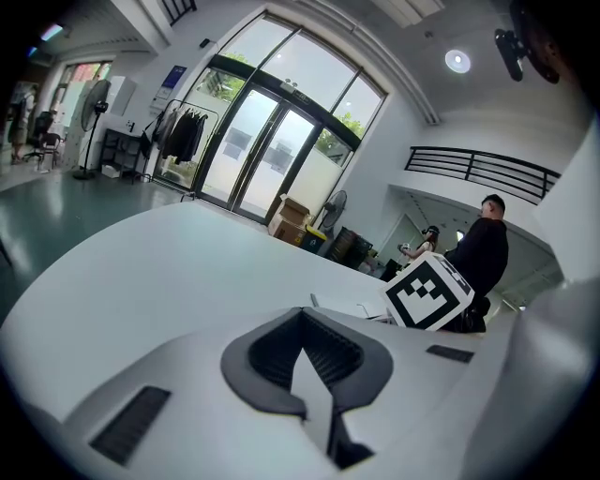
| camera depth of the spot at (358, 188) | 2.81 m. |
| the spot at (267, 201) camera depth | 2.72 m. |
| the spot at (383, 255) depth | 3.98 m. |
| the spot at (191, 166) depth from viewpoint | 2.03 m. |
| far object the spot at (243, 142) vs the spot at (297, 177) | The spot at (297, 177). |
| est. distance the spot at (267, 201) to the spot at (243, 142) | 1.19 m. |
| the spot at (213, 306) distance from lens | 0.17 m. |
